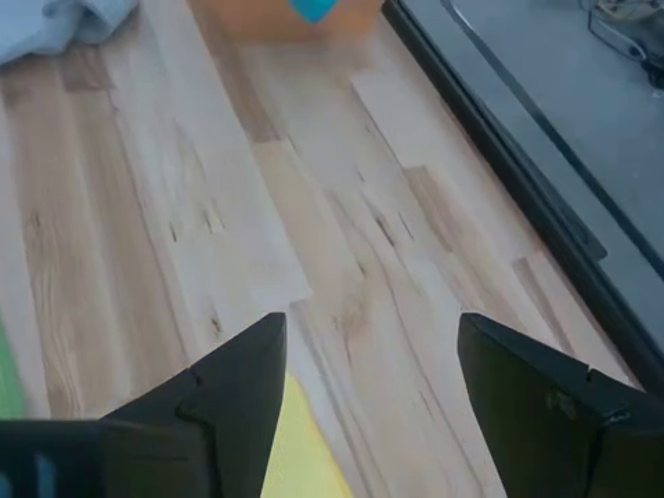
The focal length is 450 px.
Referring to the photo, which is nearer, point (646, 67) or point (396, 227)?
point (396, 227)

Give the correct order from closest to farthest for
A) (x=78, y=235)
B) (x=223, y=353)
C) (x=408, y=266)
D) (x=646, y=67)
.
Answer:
(x=223, y=353) → (x=78, y=235) → (x=408, y=266) → (x=646, y=67)

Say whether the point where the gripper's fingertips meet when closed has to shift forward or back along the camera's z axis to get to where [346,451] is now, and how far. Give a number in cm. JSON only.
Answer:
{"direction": "forward", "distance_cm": 17.0}

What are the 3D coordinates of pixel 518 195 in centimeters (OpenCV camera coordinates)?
(17.8, -5.1, 42.7)

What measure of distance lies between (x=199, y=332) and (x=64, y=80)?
254mm

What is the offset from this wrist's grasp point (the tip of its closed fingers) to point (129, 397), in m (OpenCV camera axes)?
(-0.132, 0.070, 0.157)

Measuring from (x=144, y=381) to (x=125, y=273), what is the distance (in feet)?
0.250

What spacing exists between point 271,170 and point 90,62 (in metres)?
0.190

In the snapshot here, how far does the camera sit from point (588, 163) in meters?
1.874

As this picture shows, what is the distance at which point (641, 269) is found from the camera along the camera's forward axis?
162.4 cm

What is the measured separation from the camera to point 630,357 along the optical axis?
1.187 feet

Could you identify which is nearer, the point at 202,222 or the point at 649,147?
the point at 202,222

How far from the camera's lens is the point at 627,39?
2.519 m

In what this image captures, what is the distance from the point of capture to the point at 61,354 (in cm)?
26.9

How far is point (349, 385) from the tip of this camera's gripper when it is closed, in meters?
0.206

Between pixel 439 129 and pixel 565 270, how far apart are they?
0.182 m

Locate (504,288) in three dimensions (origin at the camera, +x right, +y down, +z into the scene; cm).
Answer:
(14.4, 3.3, 37.4)

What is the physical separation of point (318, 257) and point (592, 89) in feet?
7.888

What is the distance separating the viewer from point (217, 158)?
1.218 ft

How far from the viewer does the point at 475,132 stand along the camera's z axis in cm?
45.7

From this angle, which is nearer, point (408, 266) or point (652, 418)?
point (652, 418)

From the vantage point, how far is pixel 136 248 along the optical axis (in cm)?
31.5

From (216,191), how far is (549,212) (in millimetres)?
298

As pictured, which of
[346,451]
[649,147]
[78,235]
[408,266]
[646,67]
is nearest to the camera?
[346,451]

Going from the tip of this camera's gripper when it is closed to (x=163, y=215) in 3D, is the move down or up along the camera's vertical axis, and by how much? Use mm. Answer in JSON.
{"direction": "up", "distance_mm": 44}

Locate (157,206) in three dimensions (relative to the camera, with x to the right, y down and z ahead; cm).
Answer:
(-13.1, -3.2, 33.5)

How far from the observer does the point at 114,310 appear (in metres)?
0.290
